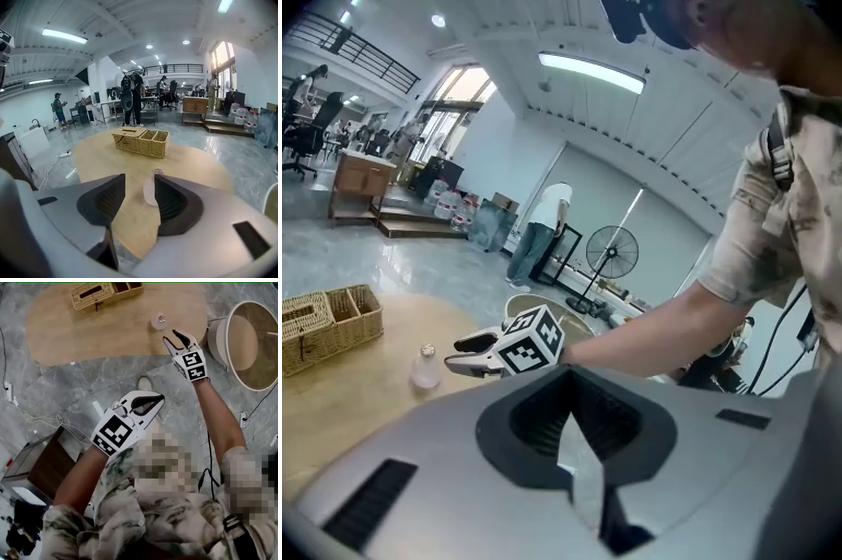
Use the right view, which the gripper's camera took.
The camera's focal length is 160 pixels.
point-to-point distance the container at x=425, y=369–the spot at x=628, y=294: 3.49 meters
distance from camera to the container at x=425, y=369: 0.29 meters
the spot at x=667, y=253 z-depth: 3.05 meters
the spot at x=683, y=260 vs the spot at x=614, y=256 nearer: The spot at x=614, y=256
